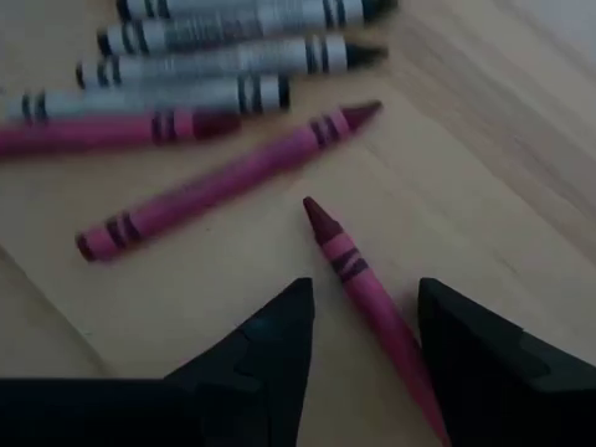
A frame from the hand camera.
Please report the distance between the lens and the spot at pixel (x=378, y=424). It's roughly 93 millimeters from the lens.
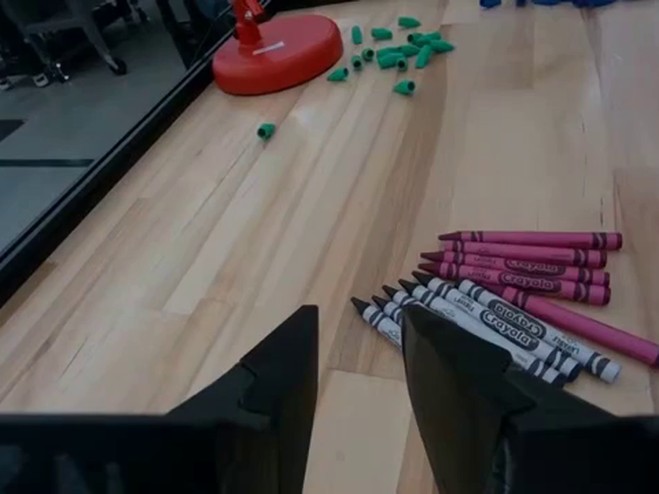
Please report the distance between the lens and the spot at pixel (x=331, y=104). It's roughly 409 millimeters from the lens.
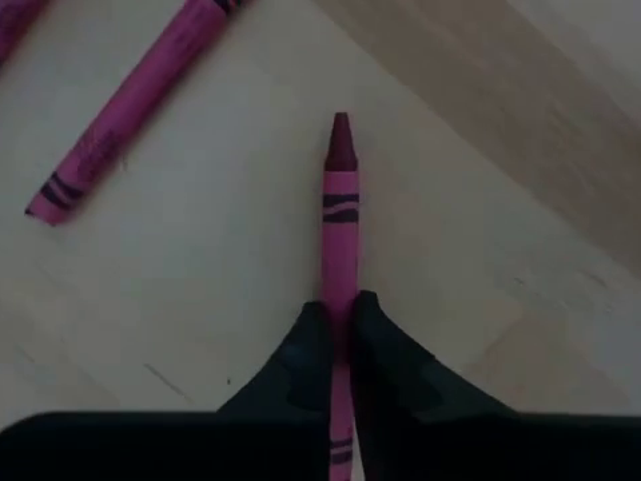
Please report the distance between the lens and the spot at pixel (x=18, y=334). It's roughly 107 millimeters from the lens.
